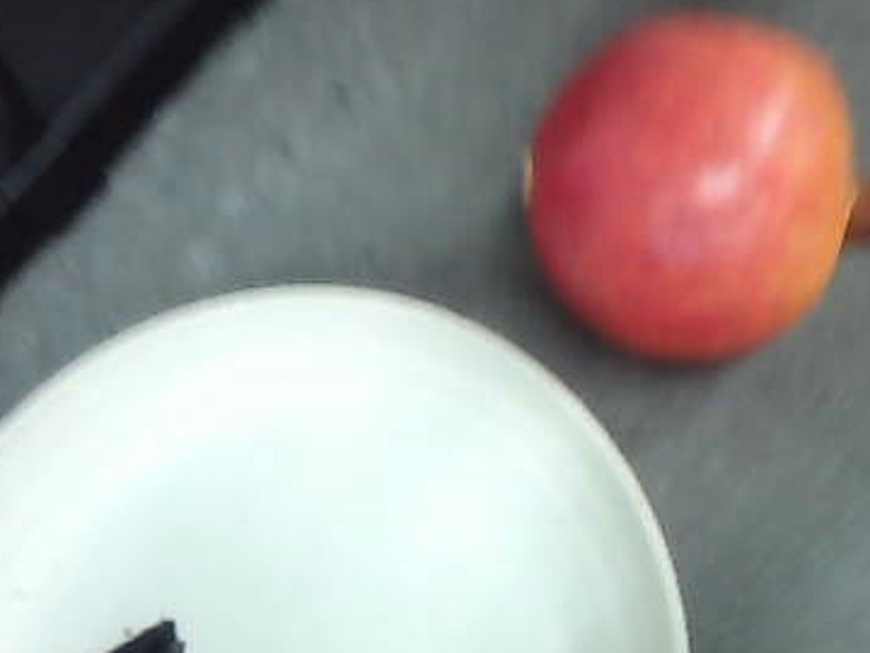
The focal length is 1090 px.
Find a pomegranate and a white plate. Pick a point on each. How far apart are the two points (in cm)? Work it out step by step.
Pomegranate: at (697, 194), depth ≈ 24.2 cm
White plate: at (402, 547), depth ≈ 29.0 cm
Gap across the image ≈ 11.2 cm
Depth gap = 29.0 - 24.2 = 4.8 cm
Total distance = √(gap across the image² + depth gap²) = √(11.2² + 4.8²) = 12.2 cm
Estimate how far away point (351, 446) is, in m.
0.300
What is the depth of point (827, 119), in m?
0.251
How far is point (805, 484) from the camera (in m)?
0.288
